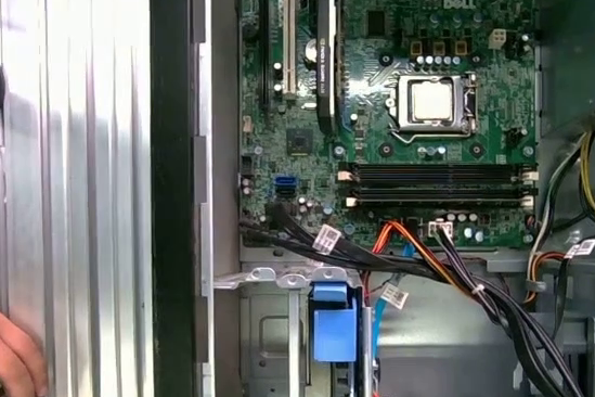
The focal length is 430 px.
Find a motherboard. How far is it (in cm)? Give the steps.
Pixel: (388, 102)
Opposite edges: (242, 120), (534, 120)
Size in pixels = 534 − 242 = 292 px
Real size ≈ 24.3 cm
Distance from the camera = focal length × real size / size in pixels = 430 × 24.3 / 292 = 35.8 cm
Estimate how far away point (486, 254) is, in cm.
36.8
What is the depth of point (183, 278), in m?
0.198
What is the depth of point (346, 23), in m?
0.354
